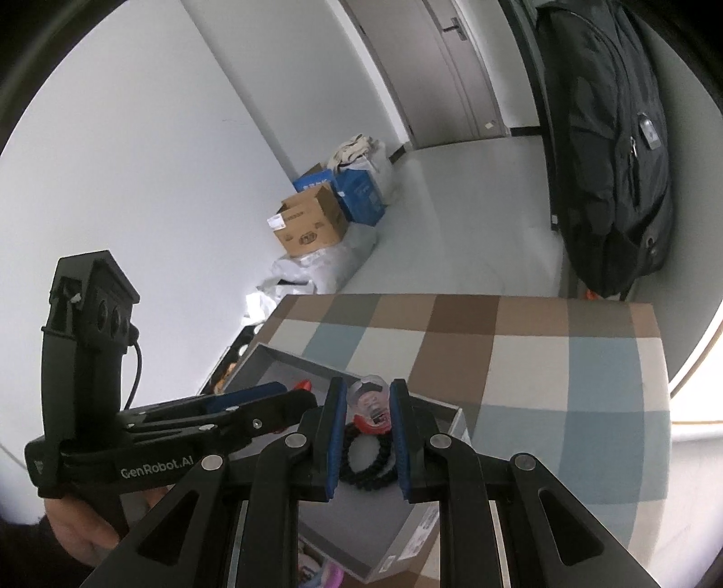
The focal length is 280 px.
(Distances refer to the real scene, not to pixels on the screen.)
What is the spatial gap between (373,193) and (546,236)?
86.6 centimetres

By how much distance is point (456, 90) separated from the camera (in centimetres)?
159.7

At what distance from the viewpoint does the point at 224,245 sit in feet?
3.293

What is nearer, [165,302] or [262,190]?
[165,302]

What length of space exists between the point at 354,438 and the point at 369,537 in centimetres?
7.9

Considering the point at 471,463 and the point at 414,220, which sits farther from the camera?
the point at 414,220

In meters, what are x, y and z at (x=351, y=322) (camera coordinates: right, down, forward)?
(-0.019, 0.008, 0.300)

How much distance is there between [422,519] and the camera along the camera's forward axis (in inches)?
4.38

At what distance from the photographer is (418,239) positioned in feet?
3.782

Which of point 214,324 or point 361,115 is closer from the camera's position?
point 214,324

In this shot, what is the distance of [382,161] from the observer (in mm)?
1373

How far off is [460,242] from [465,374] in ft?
3.086

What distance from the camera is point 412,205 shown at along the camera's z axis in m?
1.405

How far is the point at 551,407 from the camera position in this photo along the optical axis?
0.502 feet

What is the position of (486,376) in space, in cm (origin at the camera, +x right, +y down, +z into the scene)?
(8.9, 4.6, 19.5)

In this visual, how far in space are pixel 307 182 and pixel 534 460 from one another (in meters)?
1.379

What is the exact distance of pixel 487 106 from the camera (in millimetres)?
1590
